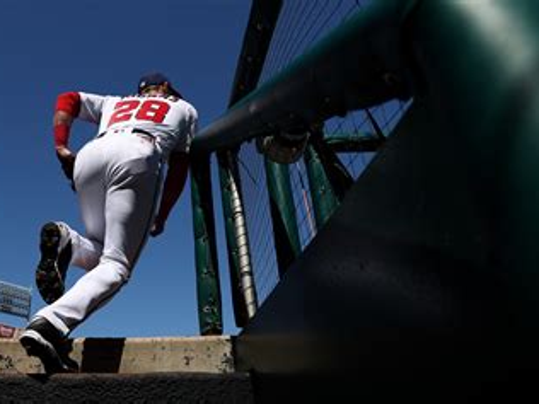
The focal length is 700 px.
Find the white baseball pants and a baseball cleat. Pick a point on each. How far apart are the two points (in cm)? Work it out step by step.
White baseball pants: at (108, 220), depth ≈ 292.1 cm
Baseball cleat: at (53, 261), depth ≈ 296.8 cm
Offset across the image ≈ 29.6 cm
Depth offset = 296.8 - 292.1 = 4.7 cm
Total distance = √(offset across the image² + depth offset²) = √(29.6² + 4.7²) = 30.0 cm
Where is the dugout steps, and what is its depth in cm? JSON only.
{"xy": [81, 353], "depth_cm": 277.8}
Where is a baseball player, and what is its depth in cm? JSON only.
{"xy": [110, 203], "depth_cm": 293.5}
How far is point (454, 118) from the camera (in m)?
1.29
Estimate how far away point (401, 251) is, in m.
1.40
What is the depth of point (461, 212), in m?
1.28
